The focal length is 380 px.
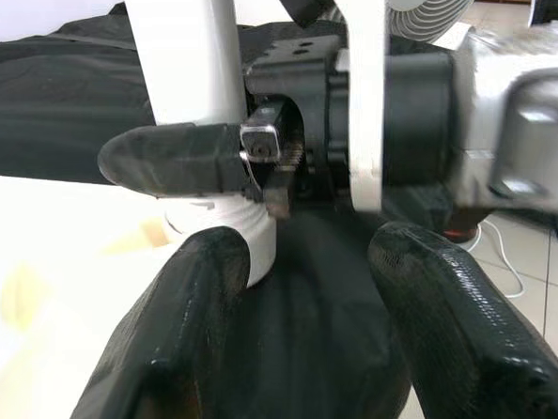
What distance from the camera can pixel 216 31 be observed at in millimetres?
132

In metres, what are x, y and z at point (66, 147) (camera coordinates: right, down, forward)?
(-0.158, -0.046, 0.281)

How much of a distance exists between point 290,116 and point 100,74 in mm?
349

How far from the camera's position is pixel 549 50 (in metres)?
0.101

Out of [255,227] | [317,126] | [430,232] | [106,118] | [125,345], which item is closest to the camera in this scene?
[125,345]

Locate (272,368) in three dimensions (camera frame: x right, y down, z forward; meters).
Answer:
(-0.002, 0.063, 0.149)

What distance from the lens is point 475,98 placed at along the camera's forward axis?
10.4cm

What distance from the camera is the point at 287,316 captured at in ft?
0.547

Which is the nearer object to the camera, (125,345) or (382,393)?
(125,345)

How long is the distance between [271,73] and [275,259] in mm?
98

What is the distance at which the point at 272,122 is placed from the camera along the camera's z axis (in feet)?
0.374

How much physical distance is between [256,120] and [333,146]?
0.99 inches

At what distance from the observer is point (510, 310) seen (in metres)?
0.060

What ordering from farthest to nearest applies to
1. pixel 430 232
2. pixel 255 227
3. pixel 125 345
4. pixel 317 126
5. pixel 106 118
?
pixel 106 118
pixel 255 227
pixel 317 126
pixel 430 232
pixel 125 345

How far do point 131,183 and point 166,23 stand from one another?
0.062 metres

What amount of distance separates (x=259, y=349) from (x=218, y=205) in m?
0.061

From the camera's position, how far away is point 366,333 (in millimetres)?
160

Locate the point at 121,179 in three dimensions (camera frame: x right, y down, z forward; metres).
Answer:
(-0.063, -0.012, 0.152)

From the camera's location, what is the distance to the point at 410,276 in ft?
0.253

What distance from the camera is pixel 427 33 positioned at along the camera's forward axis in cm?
51.6

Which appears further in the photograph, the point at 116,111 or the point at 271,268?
the point at 116,111

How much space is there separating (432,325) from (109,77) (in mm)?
408

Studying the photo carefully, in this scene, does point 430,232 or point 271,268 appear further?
point 271,268
